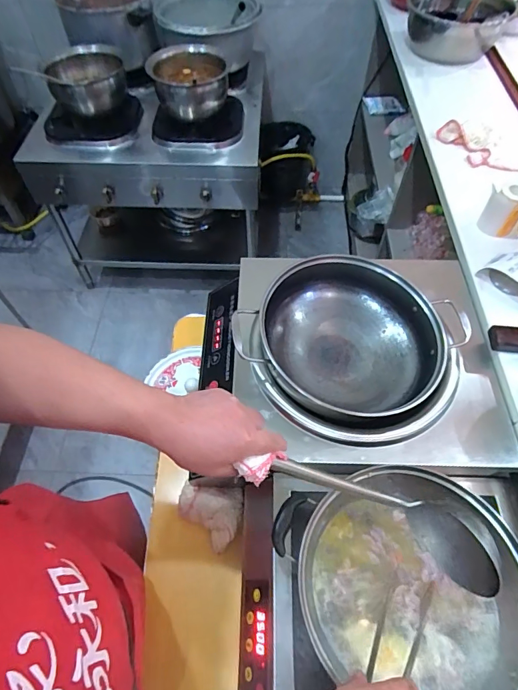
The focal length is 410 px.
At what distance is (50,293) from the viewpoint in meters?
1.864

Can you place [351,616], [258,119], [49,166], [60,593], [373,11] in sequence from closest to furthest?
[60,593]
[351,616]
[49,166]
[258,119]
[373,11]

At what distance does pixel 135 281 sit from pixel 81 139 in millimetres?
663

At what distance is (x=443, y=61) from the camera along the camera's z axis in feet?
3.948

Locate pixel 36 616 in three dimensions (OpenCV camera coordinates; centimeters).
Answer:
(-15.5, 18.9, 28.7)

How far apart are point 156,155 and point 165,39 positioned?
0.396 m

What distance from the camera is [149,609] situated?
67.0 cm

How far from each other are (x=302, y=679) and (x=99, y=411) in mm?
401

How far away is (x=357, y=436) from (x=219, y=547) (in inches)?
11.73

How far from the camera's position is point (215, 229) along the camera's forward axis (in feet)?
5.867

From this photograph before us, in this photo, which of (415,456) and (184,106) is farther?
(184,106)

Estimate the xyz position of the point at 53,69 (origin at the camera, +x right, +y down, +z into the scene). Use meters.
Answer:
(-0.646, -0.865, 1.283)

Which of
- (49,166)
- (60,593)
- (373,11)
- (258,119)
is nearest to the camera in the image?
(60,593)

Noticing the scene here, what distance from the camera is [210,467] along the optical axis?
46.2cm

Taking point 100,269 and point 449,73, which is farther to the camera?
point 100,269

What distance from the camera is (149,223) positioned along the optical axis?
176.2cm

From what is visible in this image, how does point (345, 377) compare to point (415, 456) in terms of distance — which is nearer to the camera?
point (415, 456)

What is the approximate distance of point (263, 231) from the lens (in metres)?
1.900

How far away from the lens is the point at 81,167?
1292 millimetres

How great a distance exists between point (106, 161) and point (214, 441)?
3.915 ft

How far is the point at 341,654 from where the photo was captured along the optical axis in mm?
491

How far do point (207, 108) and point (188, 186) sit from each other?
24.1cm

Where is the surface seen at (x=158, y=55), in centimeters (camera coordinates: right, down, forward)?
(-32.3, -92.7, 131.3)
